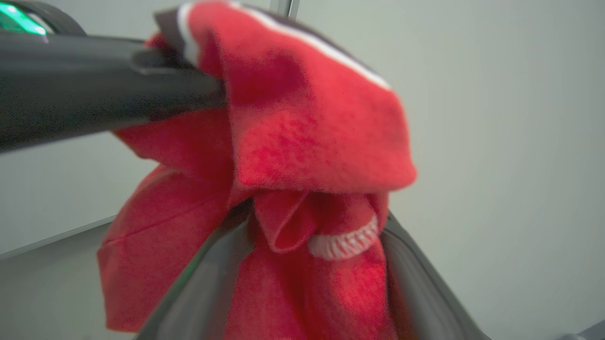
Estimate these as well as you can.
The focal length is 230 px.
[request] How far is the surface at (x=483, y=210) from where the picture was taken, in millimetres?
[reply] 485 mm.
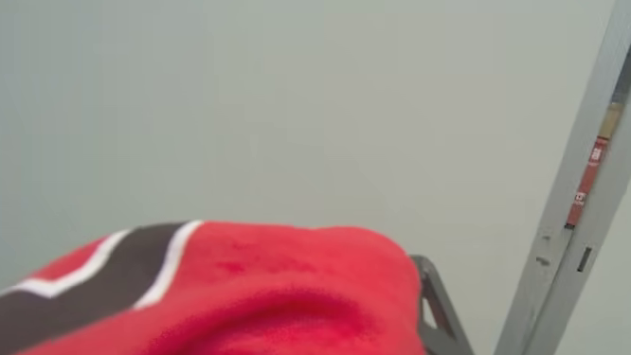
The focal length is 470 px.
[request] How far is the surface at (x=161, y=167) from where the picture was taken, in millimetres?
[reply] 630 mm.
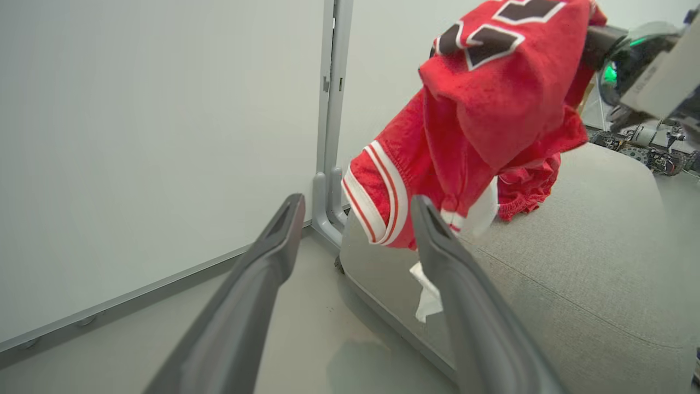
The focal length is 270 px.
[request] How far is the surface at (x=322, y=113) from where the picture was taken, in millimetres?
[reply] 712 mm.
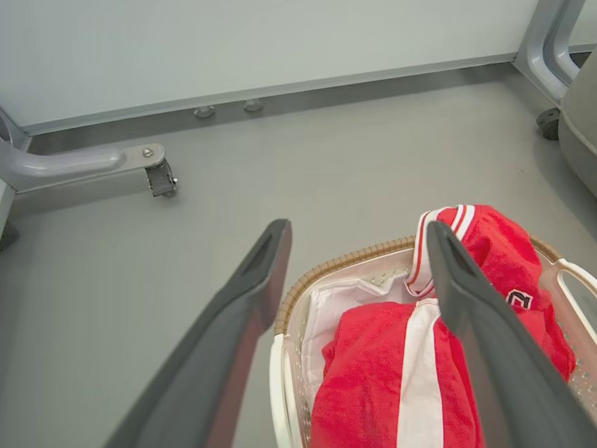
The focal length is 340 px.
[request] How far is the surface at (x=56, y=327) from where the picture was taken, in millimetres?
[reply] 489 mm.
